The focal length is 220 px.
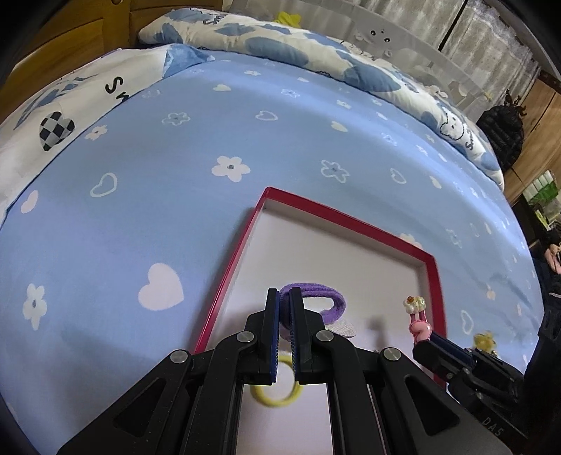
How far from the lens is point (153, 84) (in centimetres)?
31.3

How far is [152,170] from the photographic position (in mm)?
198

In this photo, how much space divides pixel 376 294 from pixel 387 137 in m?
0.393

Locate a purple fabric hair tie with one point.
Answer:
(320, 303)

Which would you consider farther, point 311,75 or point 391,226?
point 311,75

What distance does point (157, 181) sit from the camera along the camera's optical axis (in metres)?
0.193

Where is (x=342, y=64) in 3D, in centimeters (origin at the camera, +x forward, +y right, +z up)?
(55.8, 20.9, 62.3)

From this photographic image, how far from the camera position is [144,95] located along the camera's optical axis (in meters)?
0.282

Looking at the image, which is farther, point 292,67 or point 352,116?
point 292,67

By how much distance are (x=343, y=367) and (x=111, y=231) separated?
20.4 cm

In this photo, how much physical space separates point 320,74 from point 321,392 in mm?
819

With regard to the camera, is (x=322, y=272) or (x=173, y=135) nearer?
(x=322, y=272)

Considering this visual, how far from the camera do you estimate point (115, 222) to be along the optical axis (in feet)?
0.510

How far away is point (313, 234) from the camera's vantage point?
209mm

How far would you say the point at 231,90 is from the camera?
1.120 ft

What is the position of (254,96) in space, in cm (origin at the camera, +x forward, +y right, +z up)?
(34.5, -5.7, 27.4)

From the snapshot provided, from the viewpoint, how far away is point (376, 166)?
1.048 feet

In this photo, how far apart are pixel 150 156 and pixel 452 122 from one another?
110.4 cm
